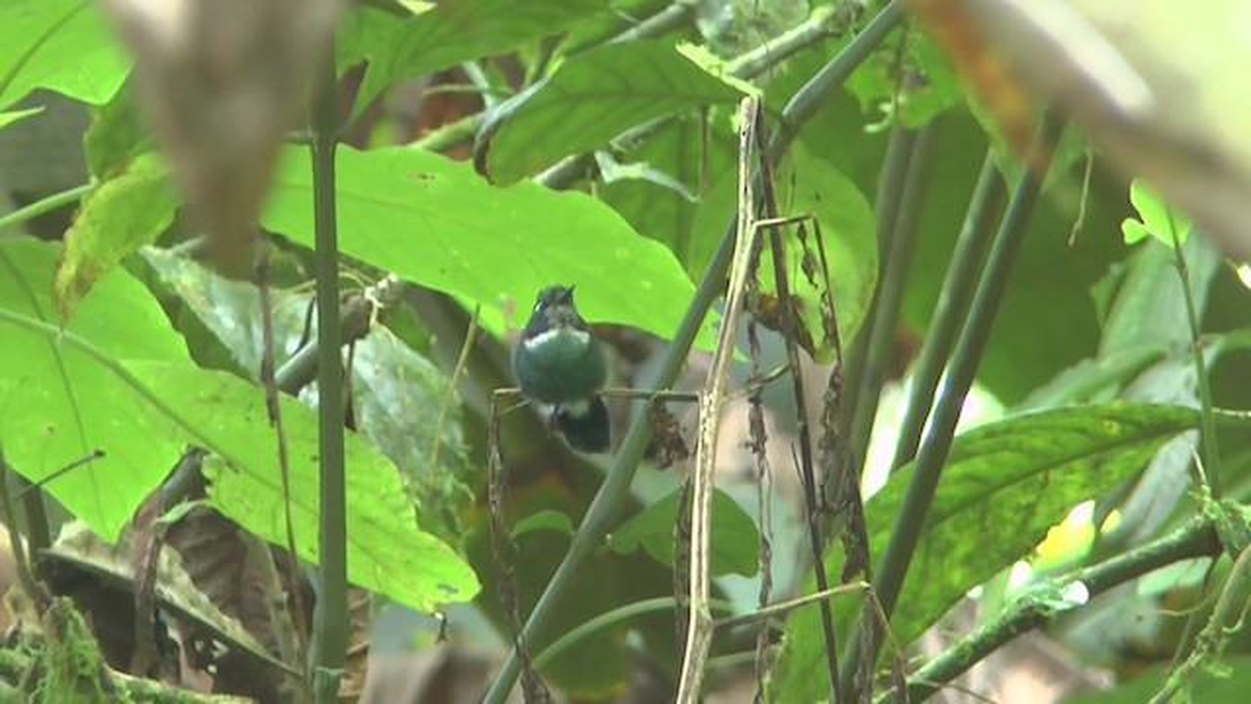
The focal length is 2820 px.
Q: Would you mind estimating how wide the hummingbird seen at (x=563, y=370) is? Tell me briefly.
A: Probably around 1.2 inches.
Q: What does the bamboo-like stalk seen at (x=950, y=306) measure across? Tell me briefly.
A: Probably around 0.4 inches.
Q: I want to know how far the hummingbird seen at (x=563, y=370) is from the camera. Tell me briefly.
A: 37.5 inches from the camera.
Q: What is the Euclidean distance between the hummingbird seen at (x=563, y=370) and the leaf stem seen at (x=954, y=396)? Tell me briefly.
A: About 5.2 inches.
